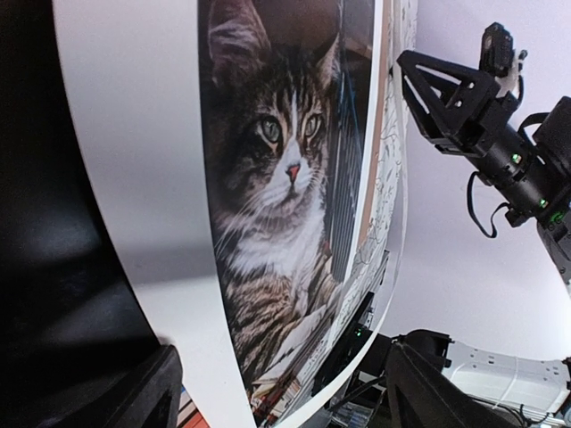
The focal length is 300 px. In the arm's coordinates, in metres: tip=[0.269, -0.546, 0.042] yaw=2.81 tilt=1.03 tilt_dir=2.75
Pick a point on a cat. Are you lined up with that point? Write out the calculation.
Cat: at (266, 102)
Where the gripper would land, going straight down: (204, 321)
Gap right in the image ≈ 0.044 m
Gap up in the image ≈ 0.073 m
Image right, in the arm's axes = (cos(yaw), sin(yaw)) = (cos(2.81), sin(2.81)) = (-0.946, 0.326)
Image up, in the arm's axes = (-sin(yaw), cos(yaw)) = (-0.326, -0.946)
Move = gap right × image right + gap up × image up = 0.044 × (-0.946, 0.326) + 0.073 × (-0.326, -0.946) = (-0.065, -0.055) m
New position = tip + move = (0.269, -0.546) + (-0.065, -0.055) = (0.204, -0.601) m
Distance to move = √((-0.065)² + (-0.055)²) = 0.085 m
Lined up (within 0.02 m)? 0.085 ≥ 0.02, so no
